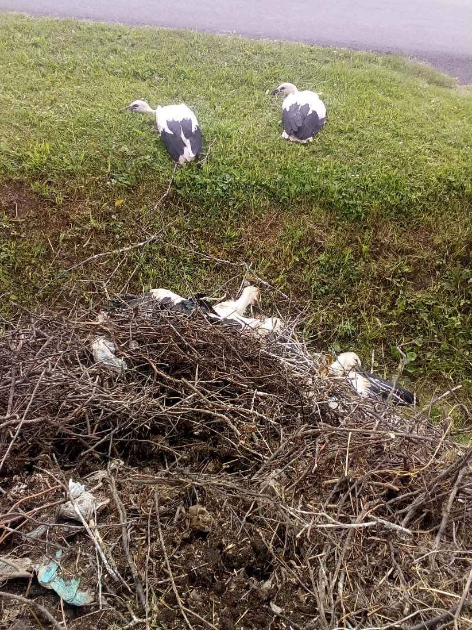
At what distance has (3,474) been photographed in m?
1.91

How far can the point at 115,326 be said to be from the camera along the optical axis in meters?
2.53

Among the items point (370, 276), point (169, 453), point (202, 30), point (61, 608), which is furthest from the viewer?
point (202, 30)

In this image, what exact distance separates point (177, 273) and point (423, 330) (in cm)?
209

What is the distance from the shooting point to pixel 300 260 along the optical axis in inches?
149

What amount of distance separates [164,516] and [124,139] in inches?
130

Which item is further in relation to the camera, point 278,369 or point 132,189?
point 132,189

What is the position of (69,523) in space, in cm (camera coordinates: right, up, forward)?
(-65, -82, 169)

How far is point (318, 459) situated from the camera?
74.4 inches

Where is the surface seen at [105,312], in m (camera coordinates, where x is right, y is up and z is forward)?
(-0.81, 0.01, 2.71)

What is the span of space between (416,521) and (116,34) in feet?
17.8

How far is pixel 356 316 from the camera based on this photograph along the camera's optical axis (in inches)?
145

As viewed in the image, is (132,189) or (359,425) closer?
(359,425)

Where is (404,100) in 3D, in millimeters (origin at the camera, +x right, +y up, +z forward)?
(1737, 2205, 4639)

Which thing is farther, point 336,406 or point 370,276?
point 370,276

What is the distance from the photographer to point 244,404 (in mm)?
2210

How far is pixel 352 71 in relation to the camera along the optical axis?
492 cm

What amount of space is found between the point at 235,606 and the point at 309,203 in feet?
10.2

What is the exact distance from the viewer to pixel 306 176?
12.7 feet

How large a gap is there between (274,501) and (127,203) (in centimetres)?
289

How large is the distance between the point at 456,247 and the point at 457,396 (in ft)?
4.09

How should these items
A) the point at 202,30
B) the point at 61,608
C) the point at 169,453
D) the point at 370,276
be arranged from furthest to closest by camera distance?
the point at 202,30, the point at 370,276, the point at 169,453, the point at 61,608

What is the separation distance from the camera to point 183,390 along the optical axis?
2.24 meters
